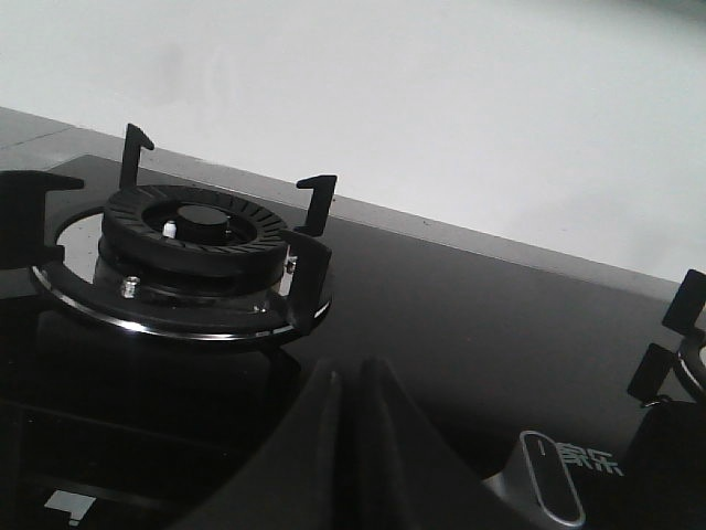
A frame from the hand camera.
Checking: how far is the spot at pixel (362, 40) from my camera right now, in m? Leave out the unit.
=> 0.551
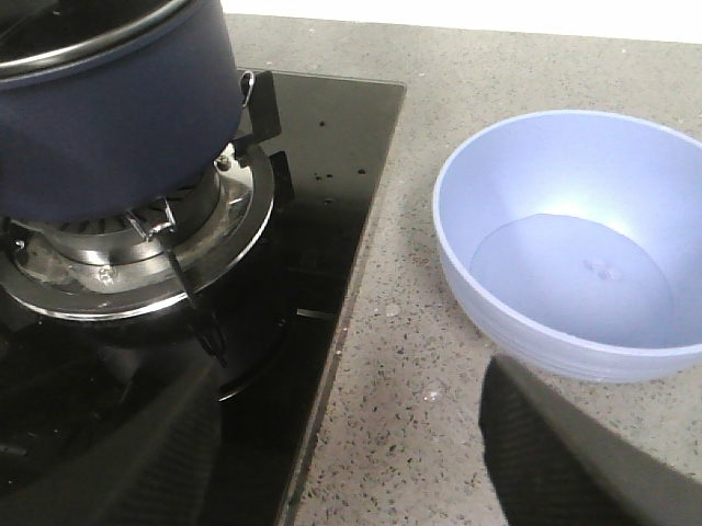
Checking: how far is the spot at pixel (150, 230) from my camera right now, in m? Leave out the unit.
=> 0.254
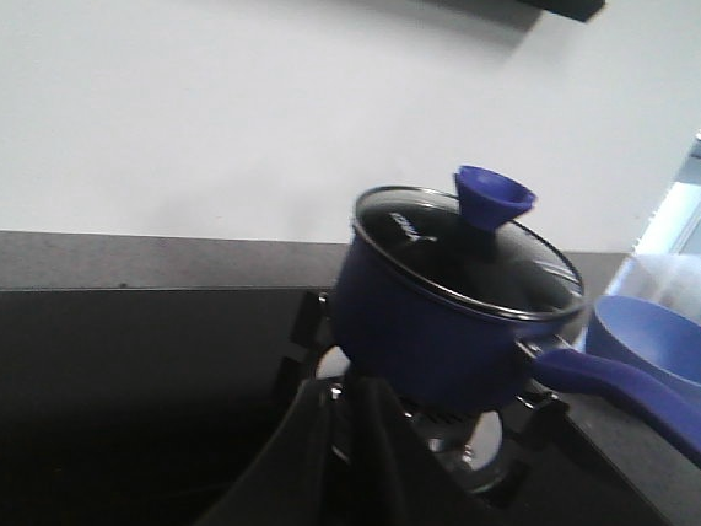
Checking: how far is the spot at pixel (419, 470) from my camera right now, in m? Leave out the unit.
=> 0.082
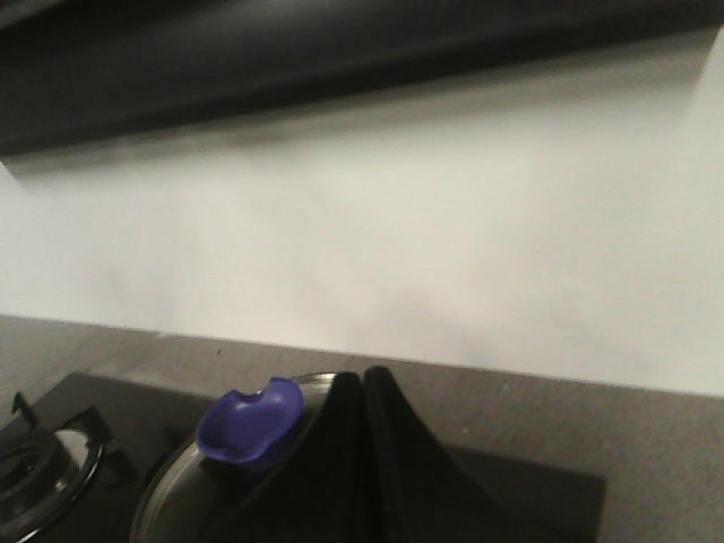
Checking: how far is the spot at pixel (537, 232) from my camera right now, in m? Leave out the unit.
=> 0.475
